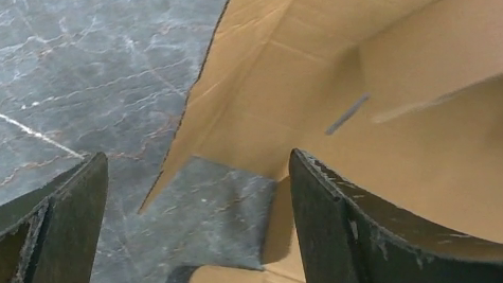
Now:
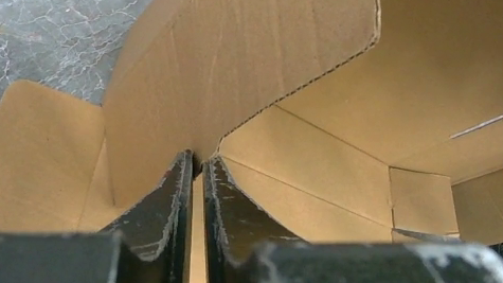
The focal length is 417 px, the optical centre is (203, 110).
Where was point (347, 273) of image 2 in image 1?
on the gripper
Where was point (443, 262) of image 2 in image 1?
on the gripper
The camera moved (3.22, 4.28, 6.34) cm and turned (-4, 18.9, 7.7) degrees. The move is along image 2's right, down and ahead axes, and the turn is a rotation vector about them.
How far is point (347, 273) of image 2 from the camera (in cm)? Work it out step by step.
Match in image 1: it moves with the camera, so can't triangulate
Depth by eye ~ 3.3 cm
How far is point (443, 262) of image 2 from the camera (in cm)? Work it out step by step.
Match in image 1: it moves with the camera, so can't triangulate
Depth by eye ~ 3.3 cm
